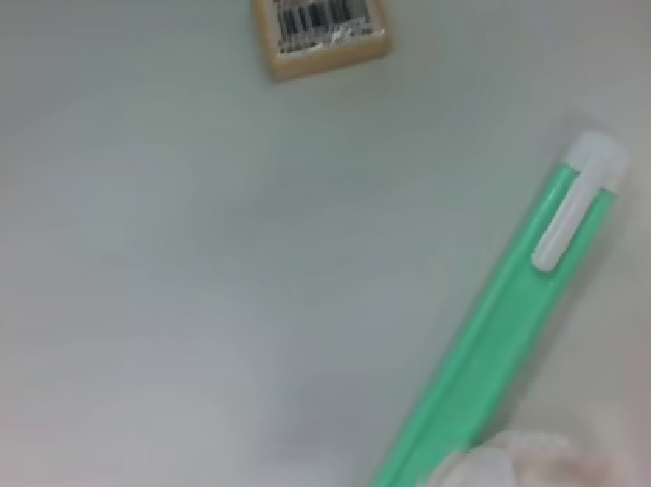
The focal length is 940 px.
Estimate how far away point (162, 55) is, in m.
0.240
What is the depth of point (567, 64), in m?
0.238
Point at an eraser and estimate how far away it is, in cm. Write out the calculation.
Pixel: (319, 24)
Opposite edges: (260, 36), (383, 8)
Span in the image = sqrt((383 - 260)**2 + (36 - 8)**2) = 126 px
Actual span ~ 3.1 cm
Depth = focal length * actual span / span in the image = 940 * 3.1 / 126 = 23.1 cm
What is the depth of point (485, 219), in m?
0.228
